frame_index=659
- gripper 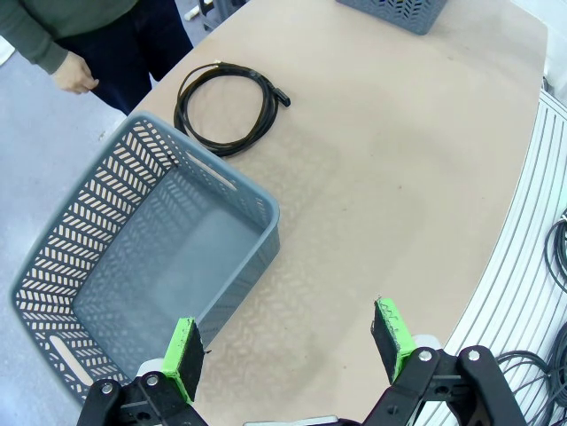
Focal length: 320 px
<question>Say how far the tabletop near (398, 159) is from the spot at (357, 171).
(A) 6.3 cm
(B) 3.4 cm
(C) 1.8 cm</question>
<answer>A</answer>
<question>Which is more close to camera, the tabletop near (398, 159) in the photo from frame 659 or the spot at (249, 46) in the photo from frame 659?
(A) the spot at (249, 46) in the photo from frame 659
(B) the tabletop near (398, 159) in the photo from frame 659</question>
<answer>B</answer>
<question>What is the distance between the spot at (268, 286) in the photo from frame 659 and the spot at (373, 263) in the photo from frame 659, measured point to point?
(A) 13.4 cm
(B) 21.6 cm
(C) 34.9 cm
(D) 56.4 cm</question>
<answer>A</answer>
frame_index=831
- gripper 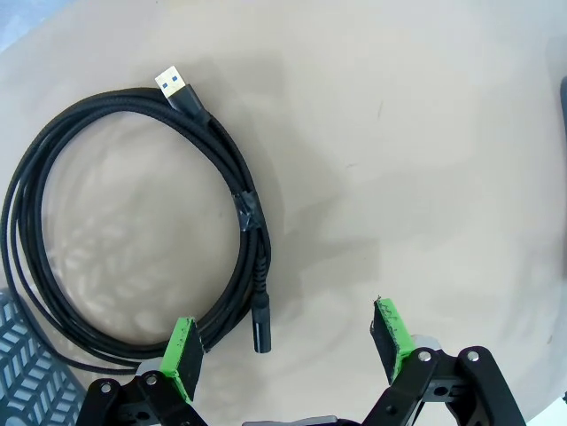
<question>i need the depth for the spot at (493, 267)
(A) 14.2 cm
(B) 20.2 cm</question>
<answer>B</answer>
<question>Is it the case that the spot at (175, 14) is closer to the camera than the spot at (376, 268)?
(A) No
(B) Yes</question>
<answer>B</answer>
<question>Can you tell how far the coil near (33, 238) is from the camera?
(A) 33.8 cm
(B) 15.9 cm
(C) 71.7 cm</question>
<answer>B</answer>
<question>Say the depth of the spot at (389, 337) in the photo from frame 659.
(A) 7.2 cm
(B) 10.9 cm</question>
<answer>B</answer>
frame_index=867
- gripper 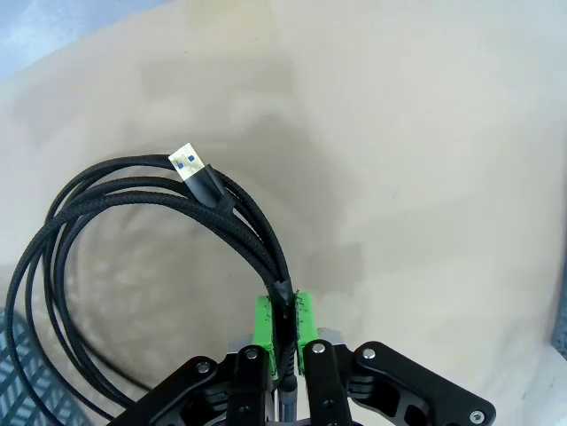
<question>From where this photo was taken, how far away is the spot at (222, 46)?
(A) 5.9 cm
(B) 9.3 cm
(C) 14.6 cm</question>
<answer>C</answer>
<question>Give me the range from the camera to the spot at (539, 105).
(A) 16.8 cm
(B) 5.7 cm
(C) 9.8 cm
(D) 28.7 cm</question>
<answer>A</answer>
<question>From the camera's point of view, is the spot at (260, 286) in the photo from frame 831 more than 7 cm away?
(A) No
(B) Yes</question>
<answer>B</answer>
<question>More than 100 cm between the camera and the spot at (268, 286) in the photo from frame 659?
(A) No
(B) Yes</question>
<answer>A</answer>
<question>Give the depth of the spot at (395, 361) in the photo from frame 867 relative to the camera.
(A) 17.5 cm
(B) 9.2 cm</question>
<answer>B</answer>
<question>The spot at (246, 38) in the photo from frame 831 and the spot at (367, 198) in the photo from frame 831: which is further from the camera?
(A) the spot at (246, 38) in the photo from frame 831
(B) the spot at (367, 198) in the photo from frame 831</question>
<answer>B</answer>
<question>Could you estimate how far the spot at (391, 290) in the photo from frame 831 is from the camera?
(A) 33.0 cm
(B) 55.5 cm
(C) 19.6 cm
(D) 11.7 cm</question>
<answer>C</answer>
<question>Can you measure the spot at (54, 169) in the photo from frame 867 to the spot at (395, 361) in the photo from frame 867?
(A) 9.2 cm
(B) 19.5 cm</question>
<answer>B</answer>
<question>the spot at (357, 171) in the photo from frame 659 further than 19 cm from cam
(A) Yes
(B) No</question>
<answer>A</answer>
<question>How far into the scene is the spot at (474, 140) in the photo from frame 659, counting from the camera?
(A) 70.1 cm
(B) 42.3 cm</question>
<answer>B</answer>
